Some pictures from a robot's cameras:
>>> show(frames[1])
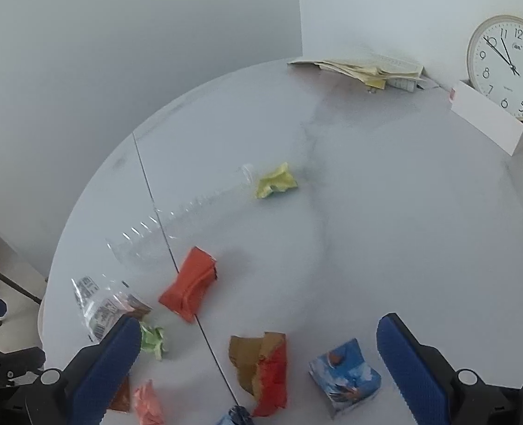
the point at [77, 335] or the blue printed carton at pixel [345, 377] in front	The blue printed carton at pixel [345, 377].
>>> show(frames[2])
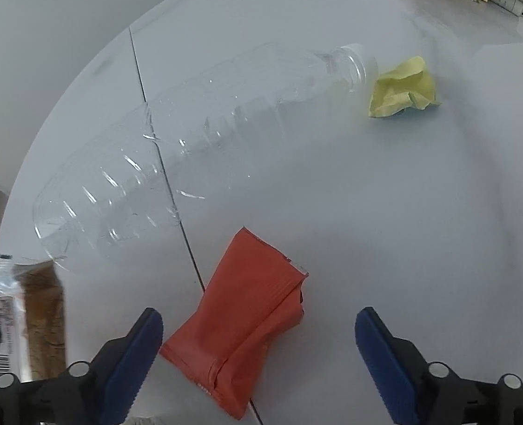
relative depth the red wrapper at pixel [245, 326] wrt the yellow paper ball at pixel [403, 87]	-5.2 centimeters.
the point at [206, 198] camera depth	17.0 centimeters.
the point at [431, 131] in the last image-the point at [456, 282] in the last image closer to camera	The point at [456, 282] in the last image.
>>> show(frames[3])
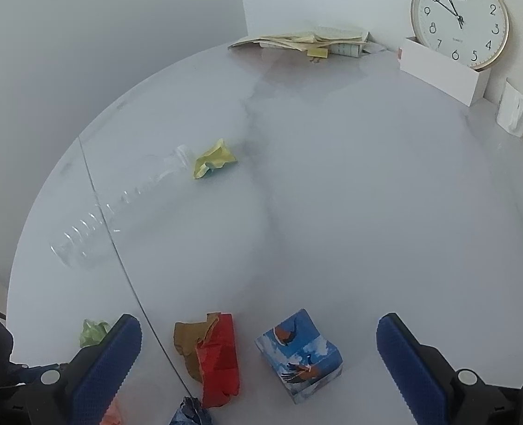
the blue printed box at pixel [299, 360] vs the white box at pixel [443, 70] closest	The blue printed box.
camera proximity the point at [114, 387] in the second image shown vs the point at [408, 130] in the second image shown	The point at [114, 387] in the second image shown.
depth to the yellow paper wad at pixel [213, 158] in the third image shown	37.6 centimeters.
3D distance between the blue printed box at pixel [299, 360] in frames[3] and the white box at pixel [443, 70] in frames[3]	58.9 centimeters.
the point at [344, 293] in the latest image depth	25.9 centimeters.
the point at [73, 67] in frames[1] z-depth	73.7 centimeters.
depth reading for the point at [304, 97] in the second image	19.5 centimeters.
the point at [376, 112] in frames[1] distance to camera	53.3 centimeters.
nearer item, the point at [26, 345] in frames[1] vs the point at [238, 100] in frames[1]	The point at [238, 100] in frames[1].
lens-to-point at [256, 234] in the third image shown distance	31.4 centimeters.
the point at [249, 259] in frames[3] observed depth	29.5 centimeters.
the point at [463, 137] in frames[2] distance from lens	16.1 centimeters.
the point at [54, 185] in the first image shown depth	96.9 centimeters.
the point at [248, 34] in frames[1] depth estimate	98.3 centimeters.
